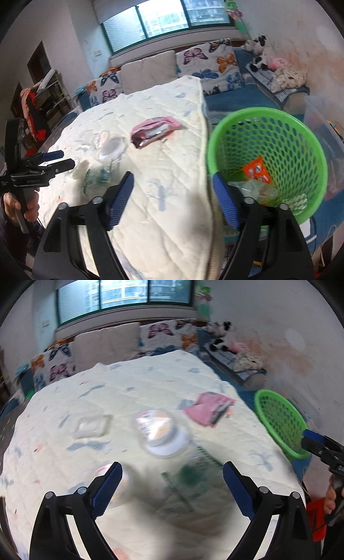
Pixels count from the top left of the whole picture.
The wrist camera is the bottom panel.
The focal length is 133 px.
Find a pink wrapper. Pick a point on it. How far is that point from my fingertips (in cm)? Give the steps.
Where the fingertips would meet: pixel (171, 461), depth ~ 13.1 cm
Pink wrapper: pixel (207, 410), depth ~ 23.5 cm
Forward = object depth - fingertip depth = 23.5 - 13.1 = 10.4 cm
Right of the fingertips ~ 6.6 cm
Down from the fingertips ~ -6.4 cm
Straight-line distance = sqrt(forward**2 + right**2 + down**2) = sqrt(10.4**2 + 6.6**2 + (-6.4)**2) = 13.9 cm
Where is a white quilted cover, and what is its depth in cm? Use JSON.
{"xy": [120, 383], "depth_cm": 35.3}
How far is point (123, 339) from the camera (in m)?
0.839
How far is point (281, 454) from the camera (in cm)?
21.2
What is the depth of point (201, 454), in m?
0.218
